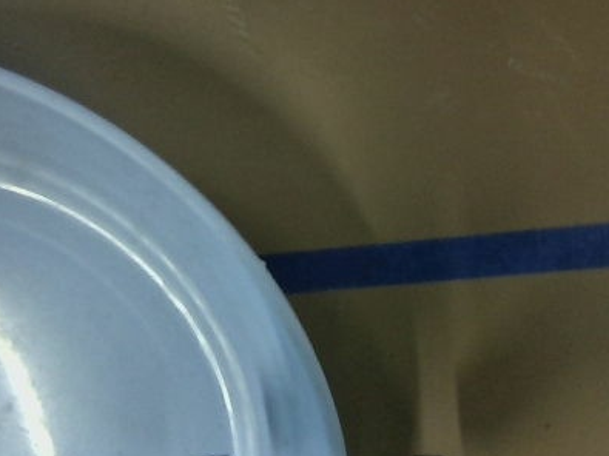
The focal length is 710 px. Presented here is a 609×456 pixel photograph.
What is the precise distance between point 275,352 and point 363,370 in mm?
26

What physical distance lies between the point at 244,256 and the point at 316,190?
0.074 feet

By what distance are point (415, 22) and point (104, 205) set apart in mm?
75

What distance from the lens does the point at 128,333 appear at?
161 millimetres

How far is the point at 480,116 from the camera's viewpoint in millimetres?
148

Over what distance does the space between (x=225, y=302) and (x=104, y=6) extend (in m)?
0.07

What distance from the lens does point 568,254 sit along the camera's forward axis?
15.4 cm

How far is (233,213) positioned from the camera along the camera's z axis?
6.17 inches

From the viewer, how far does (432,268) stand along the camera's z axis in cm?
15.7

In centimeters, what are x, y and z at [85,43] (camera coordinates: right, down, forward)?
(-4.6, -3.9, 15.0)

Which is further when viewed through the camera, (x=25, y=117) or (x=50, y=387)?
(x=50, y=387)

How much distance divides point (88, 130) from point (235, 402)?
0.07 m

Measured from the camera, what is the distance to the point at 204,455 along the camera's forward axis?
16.7 cm

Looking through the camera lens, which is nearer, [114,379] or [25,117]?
[25,117]

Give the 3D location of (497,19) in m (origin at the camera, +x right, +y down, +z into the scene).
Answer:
(0.038, -0.041, 0.142)

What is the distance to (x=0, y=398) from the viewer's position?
0.17m

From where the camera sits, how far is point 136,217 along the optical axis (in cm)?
15.0

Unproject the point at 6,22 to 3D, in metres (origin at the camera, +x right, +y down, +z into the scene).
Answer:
(-0.064, -0.044, 0.150)

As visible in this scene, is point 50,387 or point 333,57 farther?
point 50,387

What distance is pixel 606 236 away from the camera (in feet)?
0.50

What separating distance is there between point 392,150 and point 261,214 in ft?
0.10
